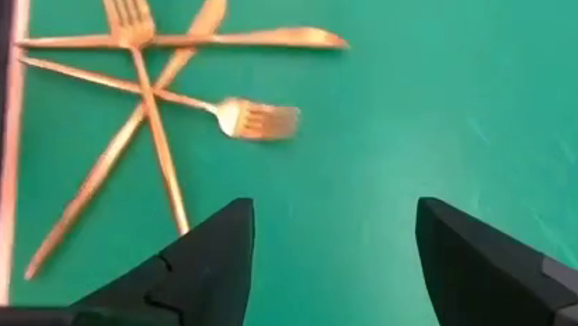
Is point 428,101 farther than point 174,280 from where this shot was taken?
Yes

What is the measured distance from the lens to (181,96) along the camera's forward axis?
28.5 cm

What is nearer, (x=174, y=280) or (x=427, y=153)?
(x=174, y=280)

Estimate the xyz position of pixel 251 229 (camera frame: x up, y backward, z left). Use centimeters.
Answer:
(-1.4, -9.9, 0.8)

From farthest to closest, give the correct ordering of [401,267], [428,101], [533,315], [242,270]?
[428,101], [401,267], [242,270], [533,315]

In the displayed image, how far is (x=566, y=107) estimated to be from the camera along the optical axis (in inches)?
11.26

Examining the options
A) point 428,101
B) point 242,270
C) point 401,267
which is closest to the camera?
point 242,270

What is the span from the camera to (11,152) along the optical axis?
274 millimetres

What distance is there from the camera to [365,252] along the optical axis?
0.261 metres

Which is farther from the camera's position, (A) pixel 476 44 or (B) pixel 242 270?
(A) pixel 476 44

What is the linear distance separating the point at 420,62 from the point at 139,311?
273mm

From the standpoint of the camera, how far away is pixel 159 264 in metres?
0.072

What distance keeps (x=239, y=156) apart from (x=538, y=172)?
182mm

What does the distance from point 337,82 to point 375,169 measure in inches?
2.43

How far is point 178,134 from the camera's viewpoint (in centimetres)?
28.2

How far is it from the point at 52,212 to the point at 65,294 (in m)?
0.047

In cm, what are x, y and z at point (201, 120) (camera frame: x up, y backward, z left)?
(2.7, -28.4, 5.5)

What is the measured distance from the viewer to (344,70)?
0.294 meters

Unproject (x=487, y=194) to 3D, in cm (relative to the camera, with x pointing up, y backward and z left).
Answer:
(-1.9, -27.0, -11.8)

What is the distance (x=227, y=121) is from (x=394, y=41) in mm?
123

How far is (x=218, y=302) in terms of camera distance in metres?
0.077

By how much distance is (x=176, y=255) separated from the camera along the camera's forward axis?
76 mm

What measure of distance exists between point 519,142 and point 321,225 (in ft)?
0.439
